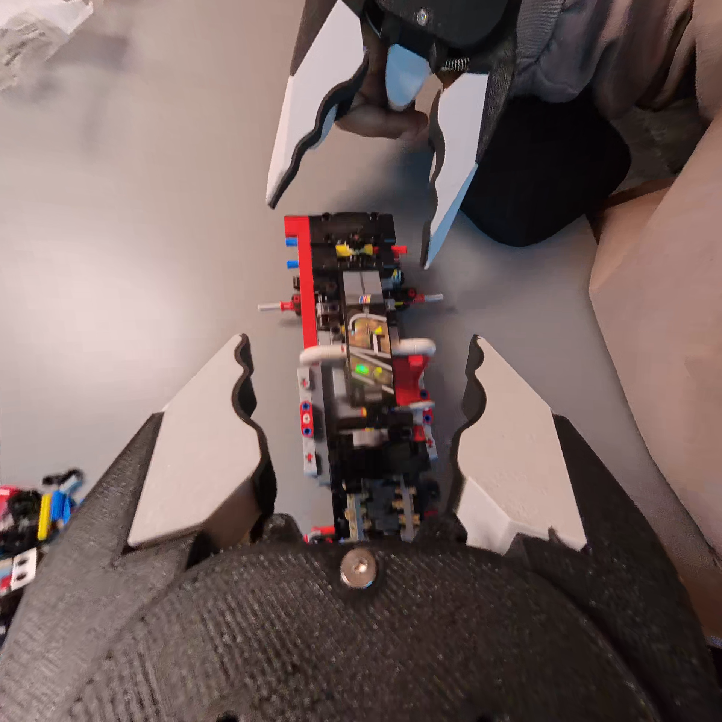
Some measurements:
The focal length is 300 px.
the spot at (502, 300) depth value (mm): 254
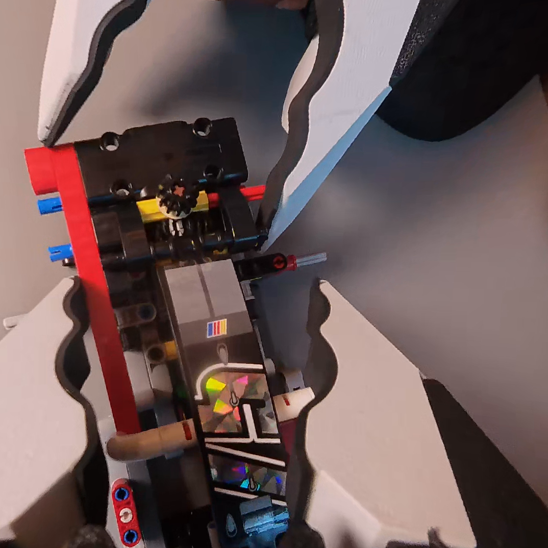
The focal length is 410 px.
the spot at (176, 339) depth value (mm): 113
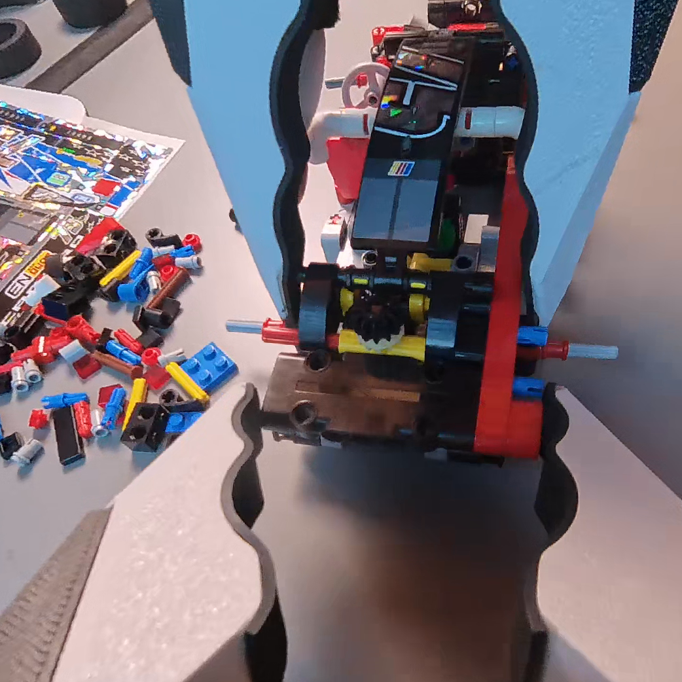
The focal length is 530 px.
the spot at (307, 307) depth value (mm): 150
